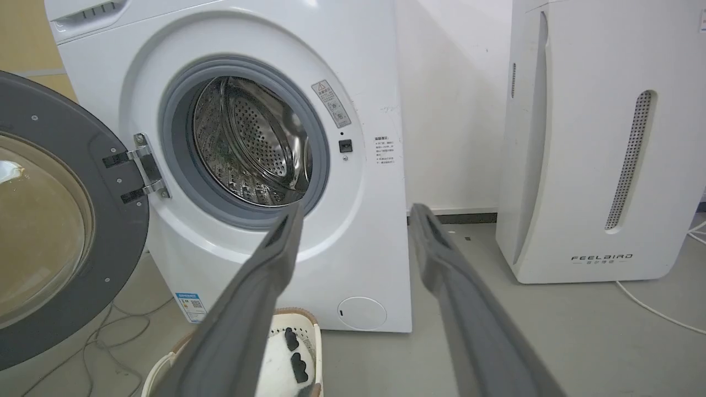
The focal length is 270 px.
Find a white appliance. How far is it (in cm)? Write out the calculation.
Location: (182, 80)
Opposite edges: (99, 166), (402, 166)
Size in pixels = 402 − 99 = 303 px
True size ≈ 54.2 cm
Depth = focal length × true size ÷ size in pixels = 270 × 54.2 ÷ 303 = 48.3 cm
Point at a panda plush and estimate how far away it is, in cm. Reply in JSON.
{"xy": [285, 381], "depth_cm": 49.6}
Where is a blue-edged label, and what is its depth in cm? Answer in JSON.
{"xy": [192, 305], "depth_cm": 71.4}
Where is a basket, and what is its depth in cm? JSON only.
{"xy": [293, 317], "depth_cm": 58.5}
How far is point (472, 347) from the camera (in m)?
0.063
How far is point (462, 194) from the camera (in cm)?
100.6
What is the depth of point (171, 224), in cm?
60.0
